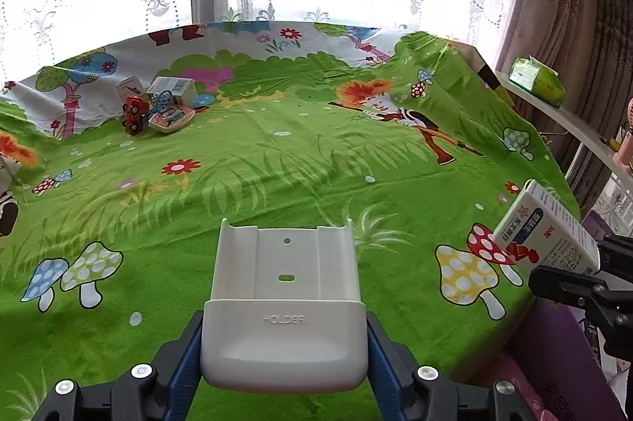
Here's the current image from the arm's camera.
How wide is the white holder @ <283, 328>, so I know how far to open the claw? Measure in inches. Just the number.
2.4
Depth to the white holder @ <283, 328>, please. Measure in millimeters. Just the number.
97
